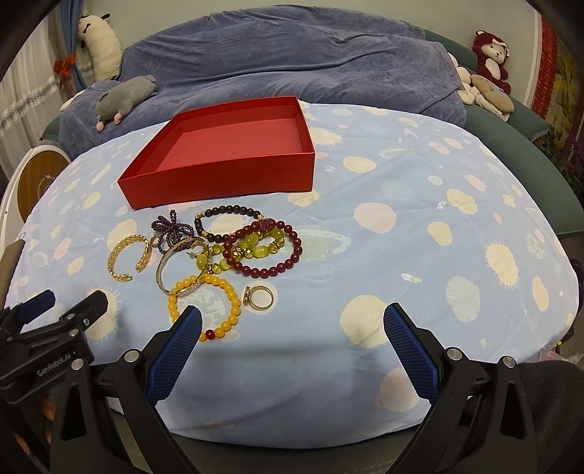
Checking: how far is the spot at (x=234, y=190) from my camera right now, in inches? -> 9.6 in
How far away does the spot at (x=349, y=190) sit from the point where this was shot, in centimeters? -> 25.6 cm
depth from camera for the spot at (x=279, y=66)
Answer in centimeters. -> 95.8 cm
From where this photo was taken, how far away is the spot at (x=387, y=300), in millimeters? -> 170 mm
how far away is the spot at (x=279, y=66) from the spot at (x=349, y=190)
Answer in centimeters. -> 116.7 cm
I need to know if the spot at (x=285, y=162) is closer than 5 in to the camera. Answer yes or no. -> no
